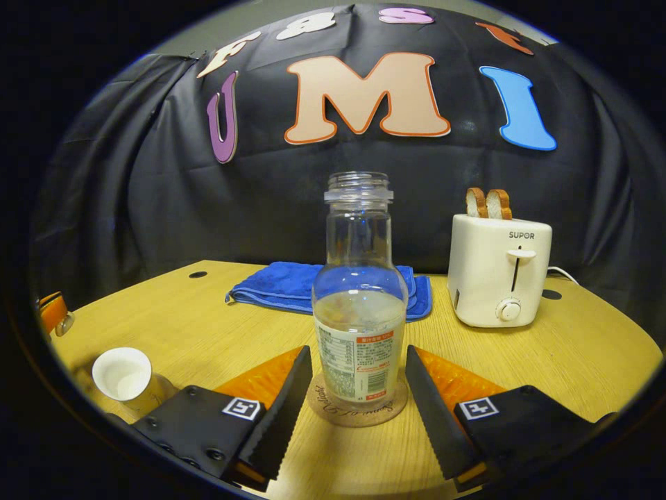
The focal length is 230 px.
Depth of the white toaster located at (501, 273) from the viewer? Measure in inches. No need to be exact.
approx. 8 inches
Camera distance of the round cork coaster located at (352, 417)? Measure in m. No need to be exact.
approx. 0.12 metres
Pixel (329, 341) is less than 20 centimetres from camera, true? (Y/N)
Y
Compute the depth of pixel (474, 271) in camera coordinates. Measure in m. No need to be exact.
approx. 0.24 metres
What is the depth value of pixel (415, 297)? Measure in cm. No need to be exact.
approx. 33 centimetres
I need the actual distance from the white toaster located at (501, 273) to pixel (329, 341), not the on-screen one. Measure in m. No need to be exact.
approx. 0.23 metres
